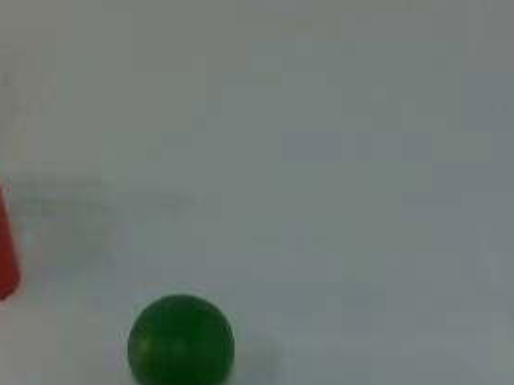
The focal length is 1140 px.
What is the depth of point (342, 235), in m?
0.54
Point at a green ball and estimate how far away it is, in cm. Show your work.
Pixel: (182, 338)
Opposite edges: (128, 348), (233, 348)
Span in pixels = 233 - 128 = 105 px
Real span: about 4.2 cm
Depth = focal length * real span / span in pixels = 1140 * 4.2 / 105 = 45.6 cm
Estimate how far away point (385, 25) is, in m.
0.64
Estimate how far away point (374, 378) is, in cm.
48.2
